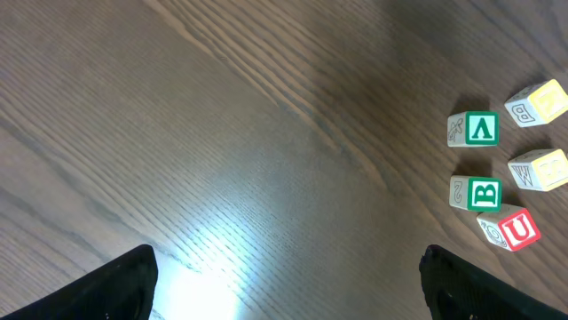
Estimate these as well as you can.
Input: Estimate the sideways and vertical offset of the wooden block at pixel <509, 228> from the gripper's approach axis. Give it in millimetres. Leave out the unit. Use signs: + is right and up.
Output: (+202, -95)
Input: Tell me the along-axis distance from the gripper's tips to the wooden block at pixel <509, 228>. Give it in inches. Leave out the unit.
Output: 5.3
